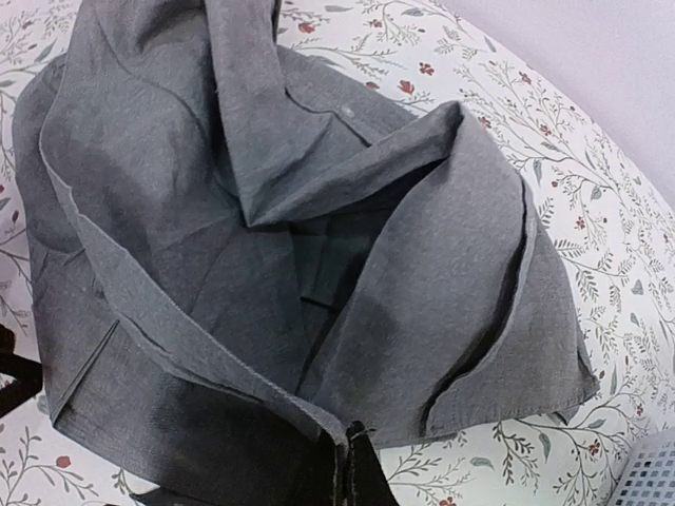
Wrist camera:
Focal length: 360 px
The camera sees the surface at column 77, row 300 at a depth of 6.3 inches.
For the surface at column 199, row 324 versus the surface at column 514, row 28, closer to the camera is the surface at column 199, row 324.
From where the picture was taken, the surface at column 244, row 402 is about 6.6 inches away.
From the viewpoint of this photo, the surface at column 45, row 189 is 6.5 inches away.
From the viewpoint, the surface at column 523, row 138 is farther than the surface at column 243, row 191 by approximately 5.0 inches.
